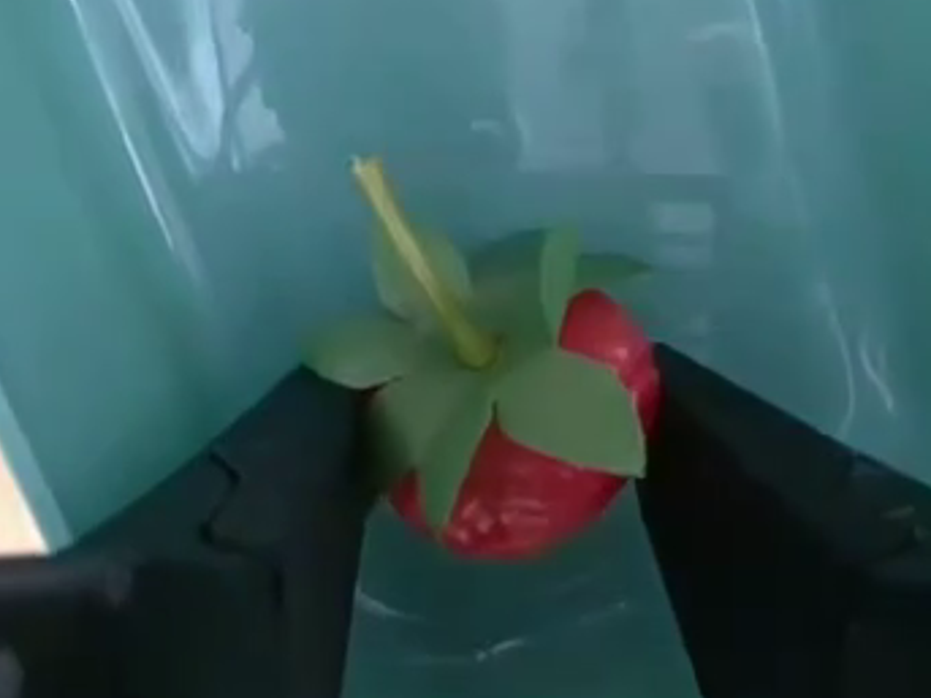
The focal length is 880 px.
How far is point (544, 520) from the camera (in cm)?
8.5
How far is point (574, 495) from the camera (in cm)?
8.5
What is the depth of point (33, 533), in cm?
10.7
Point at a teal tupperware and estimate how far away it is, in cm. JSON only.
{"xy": [802, 9], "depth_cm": 9.9}
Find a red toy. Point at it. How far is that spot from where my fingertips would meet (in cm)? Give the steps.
Where the fingertips would meet: pixel (514, 390), depth ≈ 11.0 cm
Red toy: pixel (500, 365), depth ≈ 8.6 cm
Forward = object depth - fingertip depth = 8.6 - 11.0 = -2.4 cm
Right of the fingertips ≈ -0.3 cm
Down from the fingertips ≈ -0.7 cm
Distance = sqrt(forward^2 + right^2 + down^2) = sqrt((-2.4)^2 + (-0.3)^2 + (-0.7)^2) = 2.5 cm
